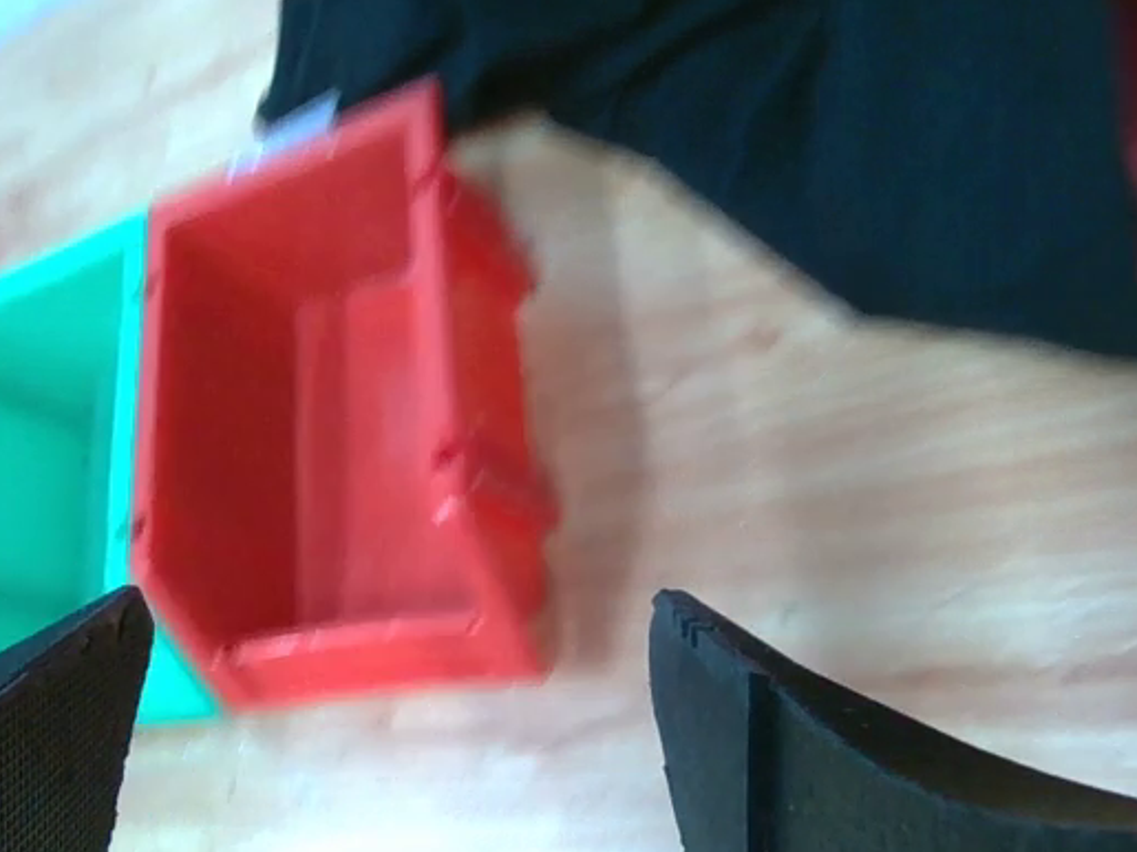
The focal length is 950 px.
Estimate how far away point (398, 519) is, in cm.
35.1
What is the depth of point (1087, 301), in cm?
21.9
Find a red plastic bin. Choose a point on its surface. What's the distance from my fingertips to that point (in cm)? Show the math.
Where the fingertips would meet: pixel (401, 614), depth ≈ 14.9 cm
Red plastic bin: pixel (347, 510), depth ≈ 36.3 cm
Forward = object depth − fingertip depth = 36.3 − 14.9 = 21.4 cm
Right of the fingertips ≈ -2.9 cm
Down from the fingertips ≈ -1.1 cm
Distance = √(forward² + right² + down²) = √(21.4² + (-2.9)² + (-1.1)²) = 21.6 cm
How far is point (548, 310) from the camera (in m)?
0.343
